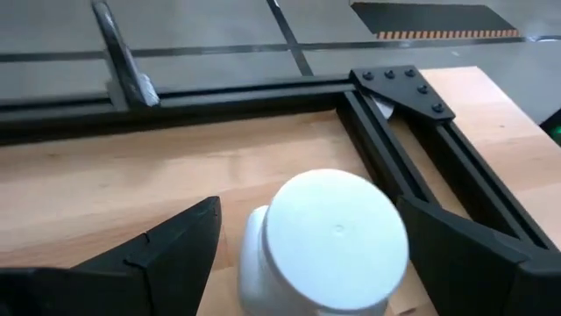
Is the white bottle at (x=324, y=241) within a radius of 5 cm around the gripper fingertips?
Yes
